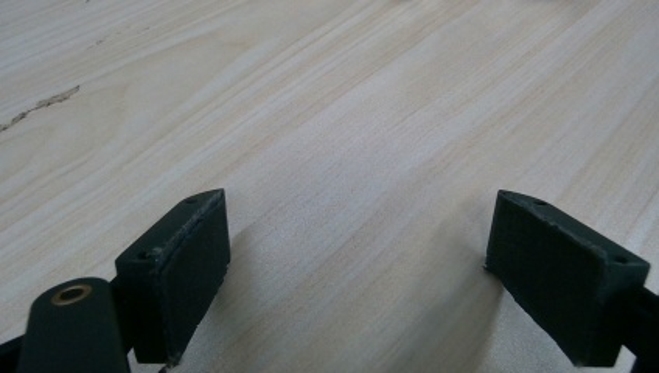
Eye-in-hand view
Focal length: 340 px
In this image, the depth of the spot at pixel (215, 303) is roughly 102 millimeters.
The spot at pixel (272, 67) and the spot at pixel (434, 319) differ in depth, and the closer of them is the spot at pixel (434, 319).
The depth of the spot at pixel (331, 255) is 109 millimeters.
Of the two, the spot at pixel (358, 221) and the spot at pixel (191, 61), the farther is the spot at pixel (191, 61).
